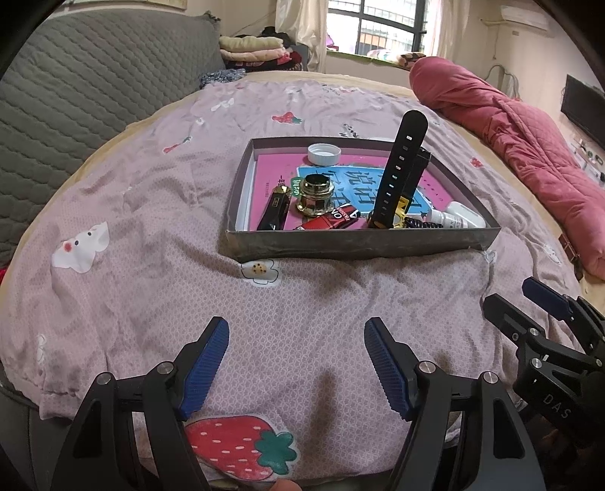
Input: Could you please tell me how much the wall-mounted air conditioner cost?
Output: Sorry, the photo can't show its price.
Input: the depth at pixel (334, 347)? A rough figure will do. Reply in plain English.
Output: In this image, the depth of pixel (334, 347) is roughly 6 inches.
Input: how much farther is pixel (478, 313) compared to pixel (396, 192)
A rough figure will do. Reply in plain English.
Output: The offset in depth of pixel (478, 313) relative to pixel (396, 192) is 1 inch.
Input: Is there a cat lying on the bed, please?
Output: No, there is no cat on the bed.
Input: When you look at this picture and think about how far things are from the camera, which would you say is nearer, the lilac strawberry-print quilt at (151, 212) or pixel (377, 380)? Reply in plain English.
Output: Checking the lilac strawberry-print quilt at (151, 212) against pixel (377, 380), the one with less depth is pixel (377, 380).
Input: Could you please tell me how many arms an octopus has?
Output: An octopus has eight arms.
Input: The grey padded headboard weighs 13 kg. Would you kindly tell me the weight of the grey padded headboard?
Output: 13 kg.
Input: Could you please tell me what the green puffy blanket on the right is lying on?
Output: The puffy blanket is pink, and it's on the bed.
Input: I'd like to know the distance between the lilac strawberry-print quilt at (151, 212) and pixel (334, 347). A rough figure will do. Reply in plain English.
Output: Straight-line distance, the lilac strawberry-print quilt at (151, 212) to pixel (334, 347): 10 inches.
